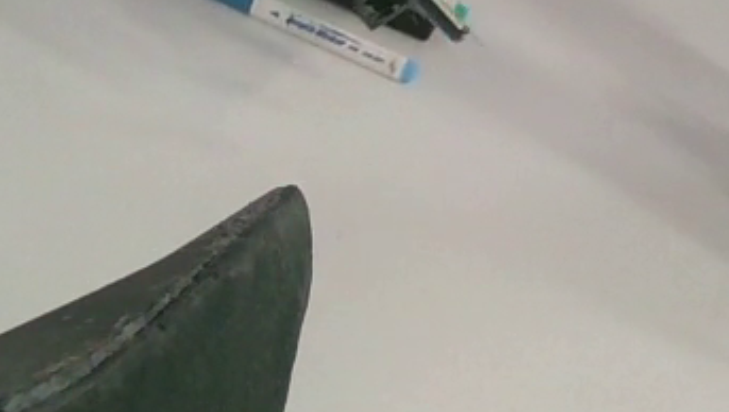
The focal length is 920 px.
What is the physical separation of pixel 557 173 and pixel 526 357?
0.354 ft

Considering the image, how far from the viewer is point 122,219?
1.328ft

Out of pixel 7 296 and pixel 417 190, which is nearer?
pixel 7 296

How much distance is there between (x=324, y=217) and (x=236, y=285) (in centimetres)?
29.9

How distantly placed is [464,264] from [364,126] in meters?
0.090

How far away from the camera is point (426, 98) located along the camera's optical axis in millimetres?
474

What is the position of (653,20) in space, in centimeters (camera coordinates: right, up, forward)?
(18.2, 11.6, 54.8)

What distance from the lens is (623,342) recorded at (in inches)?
15.76

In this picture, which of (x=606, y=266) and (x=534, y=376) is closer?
(x=534, y=376)

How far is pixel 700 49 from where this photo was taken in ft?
1.768

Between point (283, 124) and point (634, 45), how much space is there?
8.78 inches

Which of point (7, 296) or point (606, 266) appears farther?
point (606, 266)

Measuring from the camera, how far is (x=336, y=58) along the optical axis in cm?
48.3

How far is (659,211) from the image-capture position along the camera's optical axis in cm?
45.2

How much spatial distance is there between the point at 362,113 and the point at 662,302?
0.172 metres

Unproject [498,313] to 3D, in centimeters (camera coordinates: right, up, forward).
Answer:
(5.9, -4.6, 40.1)

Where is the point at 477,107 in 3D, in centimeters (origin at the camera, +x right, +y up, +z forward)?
(6.0, 5.2, 47.7)

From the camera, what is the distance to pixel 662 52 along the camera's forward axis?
53.2 cm

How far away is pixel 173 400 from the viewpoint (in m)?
0.103

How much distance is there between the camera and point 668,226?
0.446 m

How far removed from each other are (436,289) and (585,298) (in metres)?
0.069
